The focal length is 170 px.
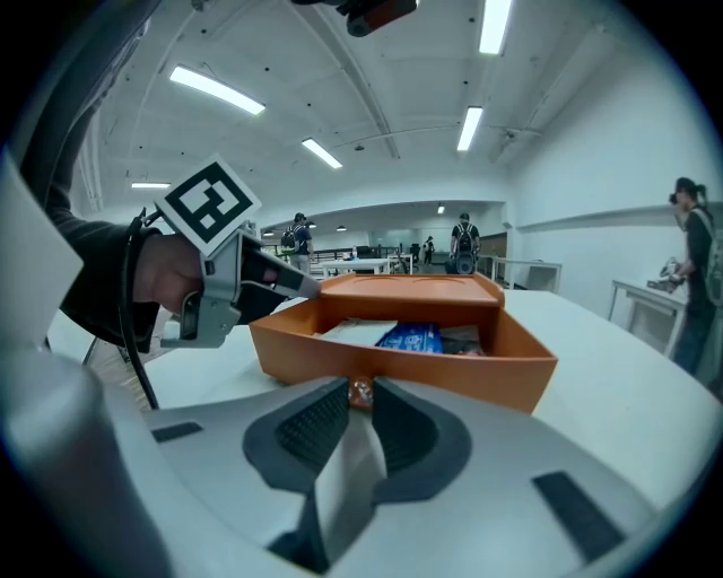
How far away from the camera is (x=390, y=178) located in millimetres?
3941

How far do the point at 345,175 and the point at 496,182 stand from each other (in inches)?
156.28

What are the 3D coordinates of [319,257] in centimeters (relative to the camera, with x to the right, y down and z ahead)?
(-153.4, -122.6, 576.1)

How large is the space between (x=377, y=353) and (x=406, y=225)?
622.2cm

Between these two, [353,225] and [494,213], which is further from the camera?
[353,225]

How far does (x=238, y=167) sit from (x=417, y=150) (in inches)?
187.25

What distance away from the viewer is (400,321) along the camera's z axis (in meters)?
0.19

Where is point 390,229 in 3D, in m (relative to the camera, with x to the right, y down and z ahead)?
(0.967, -2.271, 5.842)

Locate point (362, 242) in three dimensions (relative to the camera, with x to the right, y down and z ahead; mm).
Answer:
(-41, -1786, 5814)

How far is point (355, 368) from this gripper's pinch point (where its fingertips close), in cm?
1.2

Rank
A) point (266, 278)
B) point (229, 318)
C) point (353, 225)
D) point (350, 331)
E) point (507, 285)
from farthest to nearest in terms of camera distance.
1. point (353, 225)
2. point (507, 285)
3. point (350, 331)
4. point (266, 278)
5. point (229, 318)

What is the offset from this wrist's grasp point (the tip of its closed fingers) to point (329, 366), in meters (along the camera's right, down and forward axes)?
(-0.019, 0.004, 0.018)

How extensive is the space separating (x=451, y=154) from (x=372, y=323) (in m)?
5.14

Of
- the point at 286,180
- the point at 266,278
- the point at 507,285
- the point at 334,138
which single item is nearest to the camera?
the point at 266,278

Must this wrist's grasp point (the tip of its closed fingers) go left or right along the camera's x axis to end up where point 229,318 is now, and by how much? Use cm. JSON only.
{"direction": "left", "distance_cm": 10.5}

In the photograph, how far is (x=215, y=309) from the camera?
10.8 cm

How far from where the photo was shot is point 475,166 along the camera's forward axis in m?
3.17

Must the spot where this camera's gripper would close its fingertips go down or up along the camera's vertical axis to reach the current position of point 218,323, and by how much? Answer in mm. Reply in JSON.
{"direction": "up", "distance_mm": 28}

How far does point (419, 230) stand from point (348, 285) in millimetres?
6101

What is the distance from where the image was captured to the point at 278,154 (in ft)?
10.85

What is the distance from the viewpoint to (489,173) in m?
3.09

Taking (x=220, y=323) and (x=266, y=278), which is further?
(x=266, y=278)

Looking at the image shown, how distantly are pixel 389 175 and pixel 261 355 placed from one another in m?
4.97

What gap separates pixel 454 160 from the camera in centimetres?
329.6

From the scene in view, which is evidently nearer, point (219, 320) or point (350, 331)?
point (219, 320)

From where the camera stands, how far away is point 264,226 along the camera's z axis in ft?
17.82

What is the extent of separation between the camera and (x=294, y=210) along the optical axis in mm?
4968
